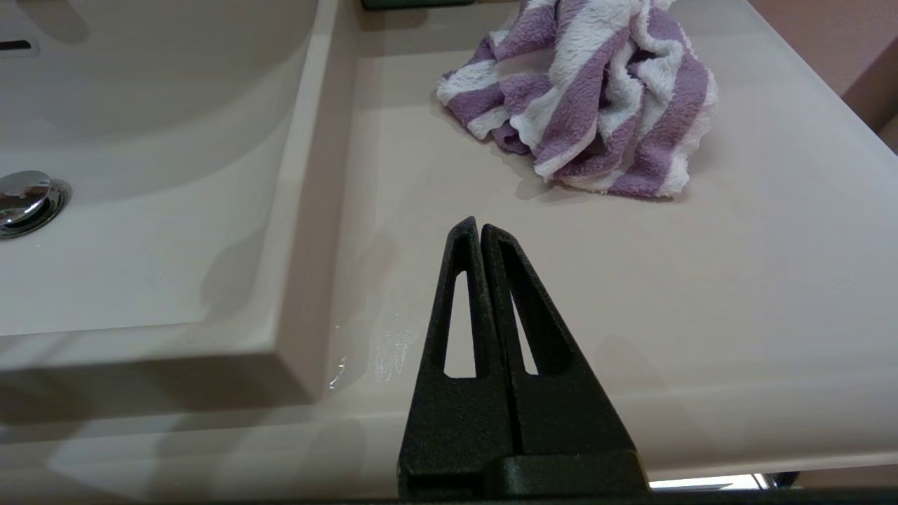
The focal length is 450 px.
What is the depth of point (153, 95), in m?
0.394
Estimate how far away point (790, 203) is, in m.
0.260
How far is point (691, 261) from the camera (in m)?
0.243
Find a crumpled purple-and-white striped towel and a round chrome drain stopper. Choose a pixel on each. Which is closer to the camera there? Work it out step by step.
Crumpled purple-and-white striped towel: at (590, 106), depth ≈ 24.2 cm
Round chrome drain stopper: at (22, 200), depth ≈ 37.3 cm
Comparison: 24.2 < 37.3
Closer to the camera: crumpled purple-and-white striped towel
